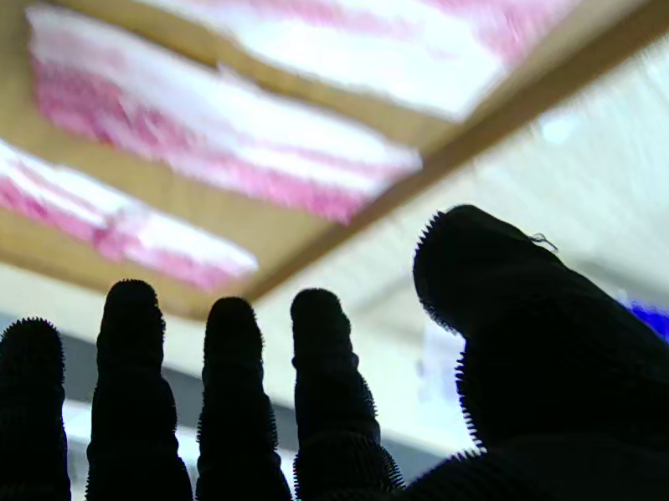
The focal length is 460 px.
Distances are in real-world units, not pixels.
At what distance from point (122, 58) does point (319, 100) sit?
8.0 centimetres

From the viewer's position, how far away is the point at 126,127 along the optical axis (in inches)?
7.86

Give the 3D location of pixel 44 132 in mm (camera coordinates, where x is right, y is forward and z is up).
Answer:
(-141, 203, 58)

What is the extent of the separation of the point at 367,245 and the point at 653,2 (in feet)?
0.522

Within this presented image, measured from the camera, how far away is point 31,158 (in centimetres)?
21.8

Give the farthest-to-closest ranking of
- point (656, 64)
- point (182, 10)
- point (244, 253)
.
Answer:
point (244, 253), point (656, 64), point (182, 10)

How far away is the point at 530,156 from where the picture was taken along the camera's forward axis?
22.9cm

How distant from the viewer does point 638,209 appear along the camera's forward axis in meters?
0.257

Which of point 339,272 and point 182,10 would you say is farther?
point 339,272

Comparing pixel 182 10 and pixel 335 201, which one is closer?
pixel 182 10

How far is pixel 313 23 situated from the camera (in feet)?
0.521

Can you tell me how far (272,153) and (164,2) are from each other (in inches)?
3.12

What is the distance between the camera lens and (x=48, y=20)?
0.154m

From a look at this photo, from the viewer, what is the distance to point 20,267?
0.995 feet

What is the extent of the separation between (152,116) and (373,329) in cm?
24.9

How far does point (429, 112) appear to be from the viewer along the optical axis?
19.3cm

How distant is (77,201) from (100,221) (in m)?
0.021

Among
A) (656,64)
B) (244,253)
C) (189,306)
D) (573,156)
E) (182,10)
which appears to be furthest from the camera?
(189,306)

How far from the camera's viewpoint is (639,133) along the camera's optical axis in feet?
0.704

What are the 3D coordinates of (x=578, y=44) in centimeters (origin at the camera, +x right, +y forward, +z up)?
(8.0, 16.9, 6.9)

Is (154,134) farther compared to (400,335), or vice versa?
(400,335)

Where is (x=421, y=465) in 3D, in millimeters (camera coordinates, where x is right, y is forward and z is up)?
(133, 760, -340)

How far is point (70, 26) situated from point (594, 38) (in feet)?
0.601
